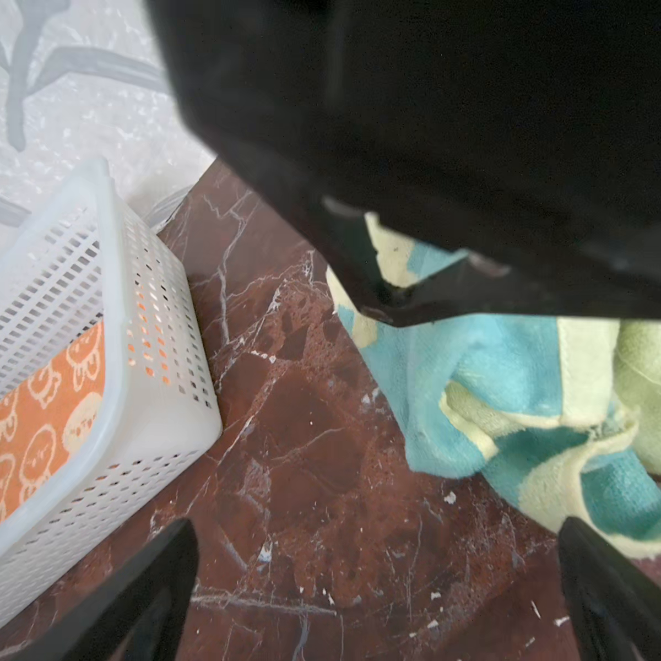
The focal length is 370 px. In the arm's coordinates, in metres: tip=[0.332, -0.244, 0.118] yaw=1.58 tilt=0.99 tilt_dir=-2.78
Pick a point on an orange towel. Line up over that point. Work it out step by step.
Orange towel: at (32, 430)
Where the gripper would land: (477, 530)
Gap right in the image: about -0.384 m
Gap up in the image: about 0.074 m
Image right, in the arm's axes = (cos(yaw), sin(yaw)) = (cos(1.58), sin(1.58)) = (-0.009, 1.000)
Image up, in the arm's axes = (-sin(yaw), cos(yaw)) = (-1.000, -0.009)
Move = gap right * image right + gap up * image up = -0.384 * (-0.009, 1.000) + 0.074 * (-1.000, -0.009) = (-0.071, -0.385) m
Target = tip + move = (0.332, -0.244) + (-0.071, -0.385) = (0.261, -0.629) m
Distance to move = sqrt((-0.071)^2 + (-0.385)^2) = 0.391 m
Lined up before the move (within 0.02 m)? 0.391 >= 0.02, so no
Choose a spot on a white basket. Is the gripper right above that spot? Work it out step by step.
White basket: at (87, 260)
Where the gripper would land: (477, 530)
Gap right in the image: about -0.321 m
Gap up in the image: about 0.209 m
Image right, in the arm's axes = (cos(yaw), sin(yaw)) = (cos(1.58), sin(1.58)) = (-0.009, 1.000)
Image up, in the arm's axes = (-sin(yaw), cos(yaw)) = (-1.000, -0.009)
Move = gap right * image right + gap up * image up = -0.321 * (-0.009, 1.000) + 0.209 * (-1.000, -0.009) = (-0.206, -0.323) m
Target = tip + move = (0.332, -0.244) + (-0.206, -0.323) = (0.126, -0.567) m
Distance to move = sqrt((-0.206)^2 + (-0.323)^2) = 0.383 m
Lined up (within 0.02 m)? 0.383 >= 0.02, so no
